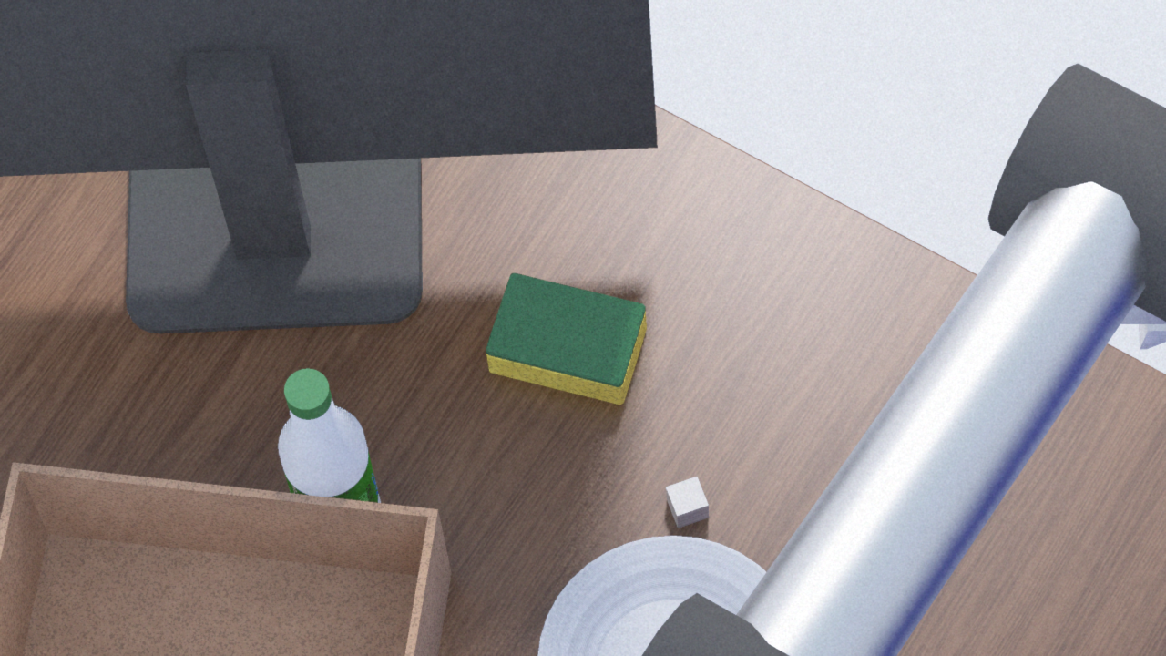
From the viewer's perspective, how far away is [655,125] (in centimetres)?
269.6

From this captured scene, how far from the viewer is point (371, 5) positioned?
2532mm

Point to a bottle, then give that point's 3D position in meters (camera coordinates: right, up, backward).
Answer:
(323,444), at (-0.176, -0.079, -2.568)

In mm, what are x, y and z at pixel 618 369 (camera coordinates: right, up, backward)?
(26, -30, -2731)

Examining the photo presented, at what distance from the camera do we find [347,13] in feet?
8.334

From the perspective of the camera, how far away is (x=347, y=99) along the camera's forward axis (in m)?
2.650

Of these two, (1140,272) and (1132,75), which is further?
(1132,75)

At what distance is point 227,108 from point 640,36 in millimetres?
289

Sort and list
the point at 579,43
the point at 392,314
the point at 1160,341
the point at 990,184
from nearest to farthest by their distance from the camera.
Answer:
1. the point at 1160,341
2. the point at 579,43
3. the point at 392,314
4. the point at 990,184

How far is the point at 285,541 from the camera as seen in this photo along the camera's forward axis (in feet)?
8.802

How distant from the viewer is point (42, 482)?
264.3 centimetres

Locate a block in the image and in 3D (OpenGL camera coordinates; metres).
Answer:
(687,502), at (0.074, -0.124, -2.701)

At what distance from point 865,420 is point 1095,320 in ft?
2.181

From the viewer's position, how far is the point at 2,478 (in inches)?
108.61

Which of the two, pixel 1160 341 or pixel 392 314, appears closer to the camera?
pixel 1160 341

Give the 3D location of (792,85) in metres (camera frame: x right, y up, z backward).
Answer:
(0.199, 0.231, -3.599)

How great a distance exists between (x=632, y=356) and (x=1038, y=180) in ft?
2.165

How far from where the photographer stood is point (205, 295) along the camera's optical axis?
9.196 feet

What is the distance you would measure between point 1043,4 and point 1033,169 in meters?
1.518
